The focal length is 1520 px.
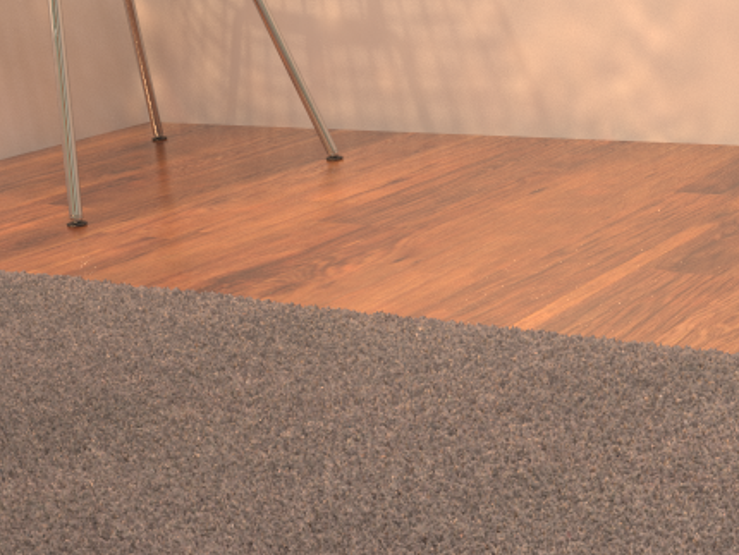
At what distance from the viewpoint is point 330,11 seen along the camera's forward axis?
8.34ft

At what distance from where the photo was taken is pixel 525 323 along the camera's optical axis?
1.43 metres

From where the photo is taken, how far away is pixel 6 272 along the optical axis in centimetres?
175

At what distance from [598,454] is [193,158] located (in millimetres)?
1498

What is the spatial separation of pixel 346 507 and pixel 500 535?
12 centimetres

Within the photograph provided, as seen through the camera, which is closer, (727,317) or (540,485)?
(540,485)

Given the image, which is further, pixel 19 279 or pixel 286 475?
pixel 19 279

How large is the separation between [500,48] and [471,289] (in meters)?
0.88

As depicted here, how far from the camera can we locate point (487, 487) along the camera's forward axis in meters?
1.01

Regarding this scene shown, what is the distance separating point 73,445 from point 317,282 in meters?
0.52

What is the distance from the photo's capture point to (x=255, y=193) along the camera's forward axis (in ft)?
7.05

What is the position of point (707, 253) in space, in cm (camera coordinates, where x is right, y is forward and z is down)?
(36, 161, -3)

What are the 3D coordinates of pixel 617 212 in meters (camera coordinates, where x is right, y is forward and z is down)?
(0.30, 1.83, -0.08)

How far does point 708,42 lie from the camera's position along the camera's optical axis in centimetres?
215

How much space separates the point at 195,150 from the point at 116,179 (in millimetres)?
216

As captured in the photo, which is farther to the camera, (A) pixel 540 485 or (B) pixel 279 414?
(B) pixel 279 414

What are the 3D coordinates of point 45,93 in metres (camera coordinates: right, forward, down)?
(-0.54, 2.67, -0.30)

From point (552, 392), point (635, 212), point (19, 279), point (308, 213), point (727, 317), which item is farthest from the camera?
point (308, 213)

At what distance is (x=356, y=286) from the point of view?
1624 millimetres

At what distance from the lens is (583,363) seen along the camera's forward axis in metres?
1.24

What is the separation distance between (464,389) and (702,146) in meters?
1.08

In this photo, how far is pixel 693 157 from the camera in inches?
83.0

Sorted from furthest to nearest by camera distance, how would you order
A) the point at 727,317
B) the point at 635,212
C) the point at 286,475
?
1. the point at 635,212
2. the point at 727,317
3. the point at 286,475
